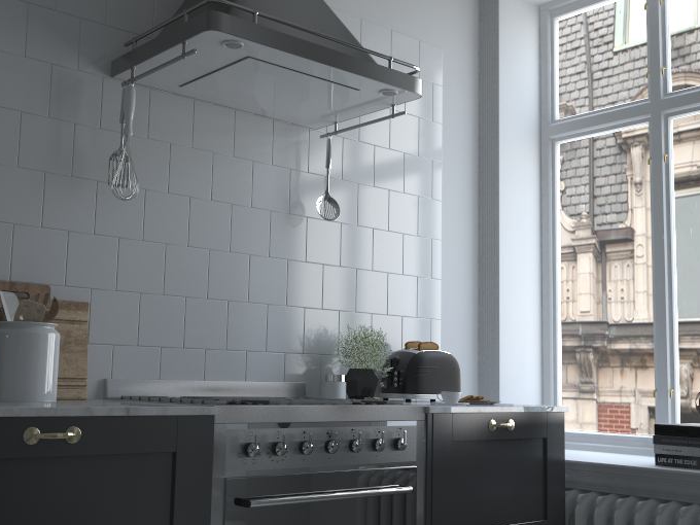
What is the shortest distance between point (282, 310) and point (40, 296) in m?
0.91

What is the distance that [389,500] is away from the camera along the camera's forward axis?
2.68 meters

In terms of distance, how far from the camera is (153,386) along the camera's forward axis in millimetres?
2857

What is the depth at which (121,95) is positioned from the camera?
2.80m

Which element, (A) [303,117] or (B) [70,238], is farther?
(A) [303,117]

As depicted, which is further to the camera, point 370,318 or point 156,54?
point 370,318

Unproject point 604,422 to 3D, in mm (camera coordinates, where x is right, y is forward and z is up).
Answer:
(1073, 3864, -674)

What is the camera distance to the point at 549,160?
13.7ft

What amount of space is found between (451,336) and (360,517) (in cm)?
136

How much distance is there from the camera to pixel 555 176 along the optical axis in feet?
13.6

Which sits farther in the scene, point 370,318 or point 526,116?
point 526,116

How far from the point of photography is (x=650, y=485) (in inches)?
124

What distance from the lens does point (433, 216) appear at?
3.82 m

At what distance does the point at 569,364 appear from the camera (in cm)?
402

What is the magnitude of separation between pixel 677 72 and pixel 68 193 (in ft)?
8.19

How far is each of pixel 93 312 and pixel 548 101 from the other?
2.40 meters

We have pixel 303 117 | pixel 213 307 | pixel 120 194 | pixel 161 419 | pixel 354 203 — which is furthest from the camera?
pixel 354 203

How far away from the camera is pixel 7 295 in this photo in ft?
8.10

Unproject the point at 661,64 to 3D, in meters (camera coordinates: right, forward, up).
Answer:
(1.29, 3.80, 0.82)

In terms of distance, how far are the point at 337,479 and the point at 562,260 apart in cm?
194

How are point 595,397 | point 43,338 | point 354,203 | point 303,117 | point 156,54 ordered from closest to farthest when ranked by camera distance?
point 43,338
point 156,54
point 303,117
point 354,203
point 595,397

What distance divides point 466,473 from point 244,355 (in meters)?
0.84

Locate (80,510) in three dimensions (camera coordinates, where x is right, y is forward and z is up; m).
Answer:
(-0.61, 2.05, -0.56)
